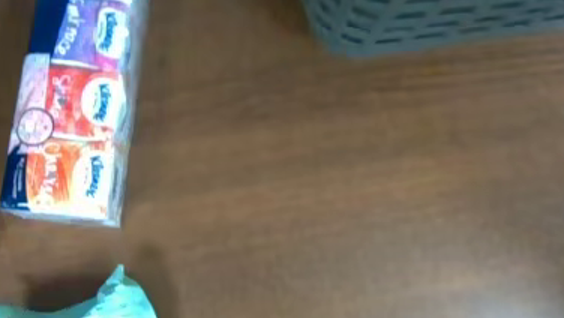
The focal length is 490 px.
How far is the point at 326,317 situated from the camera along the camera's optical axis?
0.376 m

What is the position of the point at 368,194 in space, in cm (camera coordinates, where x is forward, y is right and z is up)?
(40.4, 7.1, -3.0)

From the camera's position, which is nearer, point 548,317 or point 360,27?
point 360,27

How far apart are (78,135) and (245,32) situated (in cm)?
16.9

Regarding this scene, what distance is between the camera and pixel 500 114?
17.05 inches

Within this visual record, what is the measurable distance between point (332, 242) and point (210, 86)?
0.164 metres

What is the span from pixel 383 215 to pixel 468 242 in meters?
0.076

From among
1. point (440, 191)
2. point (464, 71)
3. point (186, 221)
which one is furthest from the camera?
point (464, 71)

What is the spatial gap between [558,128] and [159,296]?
371 millimetres

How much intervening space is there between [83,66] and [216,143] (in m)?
0.115

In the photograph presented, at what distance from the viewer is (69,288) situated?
36.2 centimetres

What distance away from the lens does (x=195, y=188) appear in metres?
0.391

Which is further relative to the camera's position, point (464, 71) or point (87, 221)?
point (464, 71)

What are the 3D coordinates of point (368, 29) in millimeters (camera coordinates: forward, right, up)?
(367, 63, 94)

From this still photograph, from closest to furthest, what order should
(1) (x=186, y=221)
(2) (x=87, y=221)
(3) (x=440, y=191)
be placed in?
(2) (x=87, y=221) < (1) (x=186, y=221) < (3) (x=440, y=191)

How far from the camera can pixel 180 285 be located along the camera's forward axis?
0.371m

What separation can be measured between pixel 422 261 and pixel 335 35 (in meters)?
0.194

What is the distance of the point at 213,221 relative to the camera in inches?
15.21

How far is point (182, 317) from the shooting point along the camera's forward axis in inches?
14.38

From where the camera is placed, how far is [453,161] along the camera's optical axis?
0.418 metres

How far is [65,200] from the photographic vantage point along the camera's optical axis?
0.326 meters

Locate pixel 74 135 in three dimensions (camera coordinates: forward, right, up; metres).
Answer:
(0.336, -0.143, 0.016)

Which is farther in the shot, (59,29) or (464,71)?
(464,71)
